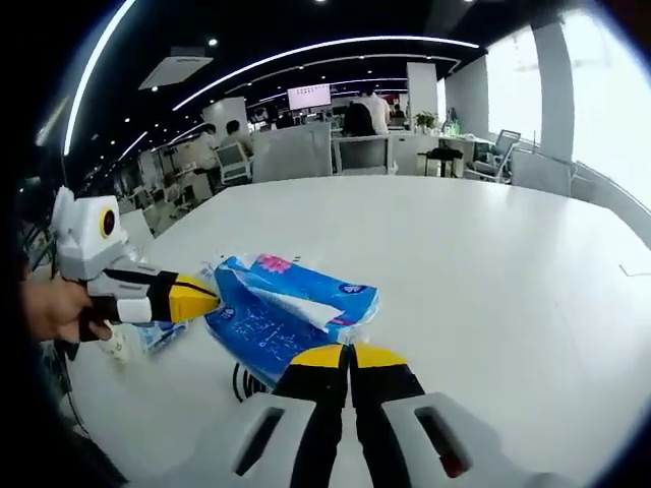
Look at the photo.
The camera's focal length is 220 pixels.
pixel (498, 320) or pixel (361, 198) nearer to camera -> Pixel (498, 320) is closer.
Find which of pixel (261, 140) and pixel (203, 238) lies farther from the camera. -> Pixel (261, 140).
How far is pixel (361, 198) located from pixel (261, 140)? Roughly is fine. -> 0.81 m or so.
ok so pixel (453, 242) and pixel (326, 353), which one is further away from the camera in this shot -> Pixel (453, 242), I'd say.
What is the distance between the camera and pixel (471, 238)? Roughly is fine. -> That's 0.44 m.
